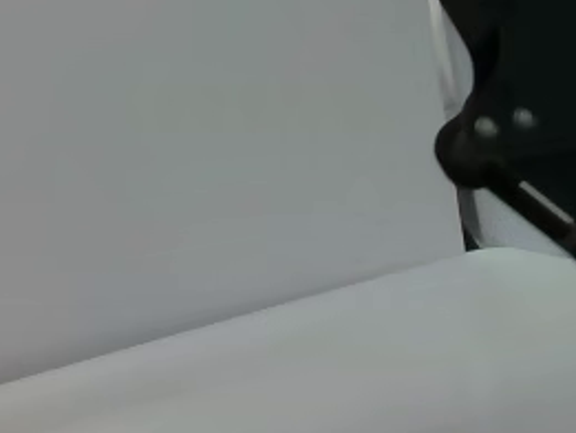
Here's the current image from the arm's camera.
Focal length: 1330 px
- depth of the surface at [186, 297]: 95 centimetres.
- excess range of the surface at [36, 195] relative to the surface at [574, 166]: 60 centimetres.
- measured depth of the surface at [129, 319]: 94 centimetres.
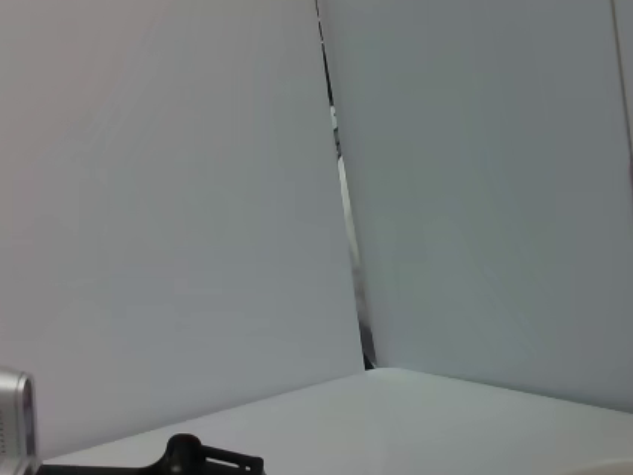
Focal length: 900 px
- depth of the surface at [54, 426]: 88 centimetres.
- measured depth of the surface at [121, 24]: 92 centimetres.
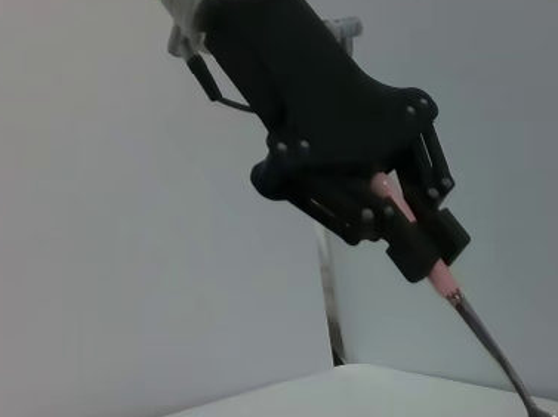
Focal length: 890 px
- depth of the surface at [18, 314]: 89 centimetres.
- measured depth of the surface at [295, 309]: 102 centimetres.
